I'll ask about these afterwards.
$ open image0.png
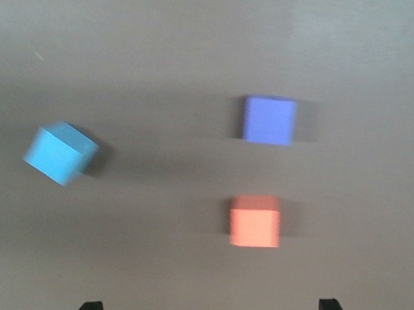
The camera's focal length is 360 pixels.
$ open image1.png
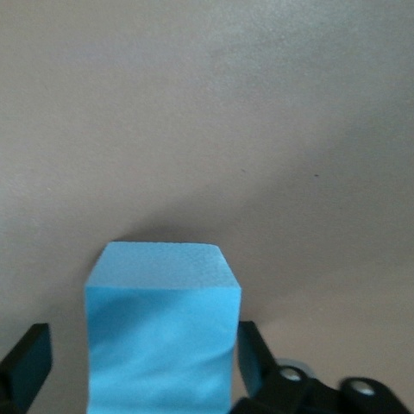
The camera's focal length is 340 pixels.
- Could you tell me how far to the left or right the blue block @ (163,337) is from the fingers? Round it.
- To line the gripper up with the blue block @ (163,337), it needs to move 1 cm to the right.
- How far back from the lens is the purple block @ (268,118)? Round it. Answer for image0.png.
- The distance from the camera to the purple block @ (268,118) is 49 cm.
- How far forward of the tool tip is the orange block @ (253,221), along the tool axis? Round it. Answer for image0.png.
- Depth-wise, along the approach, the orange block @ (253,221) lies in front of the fingers by 37 cm.
